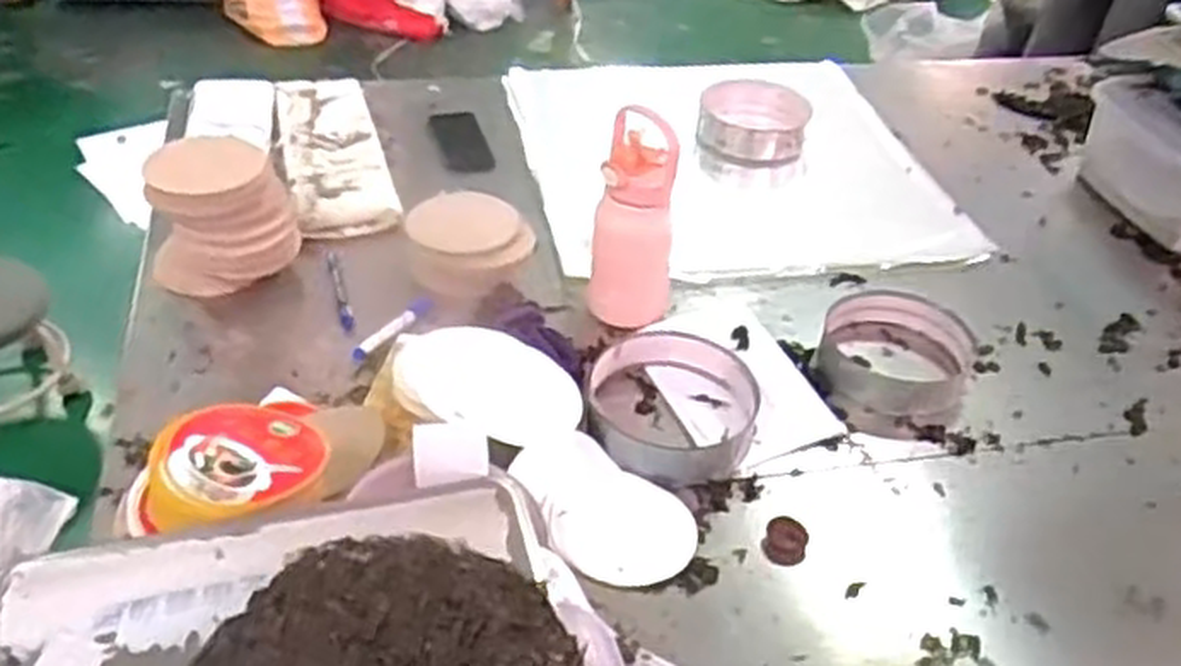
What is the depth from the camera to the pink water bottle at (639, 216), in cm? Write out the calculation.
Edge pixels: (639, 104), (625, 330)
True size across the line of sight ≈ 26.8 cm
Size in pixels = √((639 − 625)² + (330 − 104)²) = 226 px
Focal length ≈ 1050 px
Depth = focal length × true size / size in pixels = 1050 × 26.8 / 226 = 124.5 cm
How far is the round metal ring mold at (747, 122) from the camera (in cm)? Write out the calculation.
Edge pixels: (698, 116), (812, 116)
True size across the line of sight ≈ 18.4 cm
Size in pixels = 812 − 698 = 114 px
Depth = focal length × true size / size in pixels = 1050 × 18.4 / 114 = 169.5 cm
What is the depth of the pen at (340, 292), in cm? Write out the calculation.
Edge pixels: (331, 251), (350, 333)
True size across the line of sight ≈ 10.2 cm
Size in pixels = √((350 − 331)² + (333 − 251)²) = 84 px
Depth = focal length × true size / size in pixels = 1050 × 10.2 / 84 = 127.5 cm
